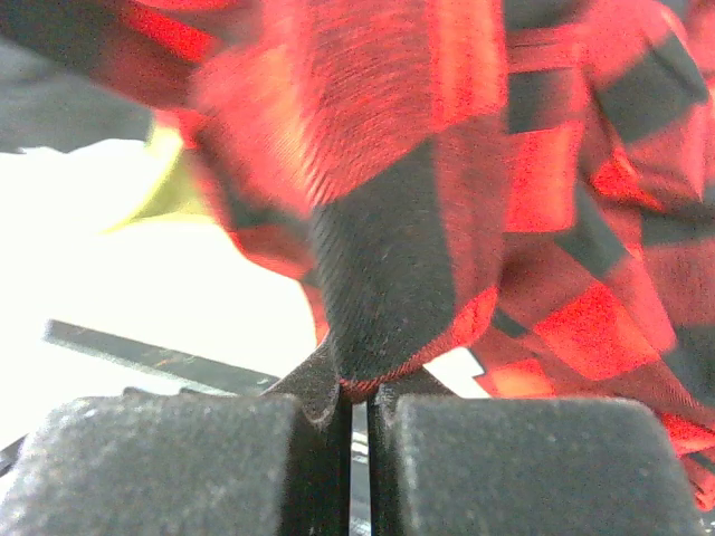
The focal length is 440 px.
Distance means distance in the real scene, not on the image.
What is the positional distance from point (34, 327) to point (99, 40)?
20.92 inches

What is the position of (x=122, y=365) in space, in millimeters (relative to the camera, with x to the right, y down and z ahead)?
(-264, 100, 474)

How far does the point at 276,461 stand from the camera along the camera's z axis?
0.108ft

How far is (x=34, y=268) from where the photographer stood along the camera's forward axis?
1.716 ft

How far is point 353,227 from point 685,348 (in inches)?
8.14

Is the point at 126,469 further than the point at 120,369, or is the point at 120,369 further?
the point at 120,369

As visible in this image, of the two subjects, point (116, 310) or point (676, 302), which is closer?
point (676, 302)

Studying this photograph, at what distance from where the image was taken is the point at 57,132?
254 mm

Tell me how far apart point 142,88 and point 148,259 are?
358 mm

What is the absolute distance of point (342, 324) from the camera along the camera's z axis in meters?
0.094

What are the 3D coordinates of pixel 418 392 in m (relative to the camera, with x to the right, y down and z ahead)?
(0.010, 0.022, 0.081)

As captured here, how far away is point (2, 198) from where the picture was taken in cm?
48.0

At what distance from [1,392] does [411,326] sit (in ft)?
2.053

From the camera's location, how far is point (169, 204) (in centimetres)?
25.3

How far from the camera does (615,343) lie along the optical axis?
219 millimetres

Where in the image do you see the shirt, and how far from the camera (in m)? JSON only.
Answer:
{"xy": [391, 223], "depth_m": 0.098}

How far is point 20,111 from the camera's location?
245 mm

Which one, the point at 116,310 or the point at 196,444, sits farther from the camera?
the point at 116,310
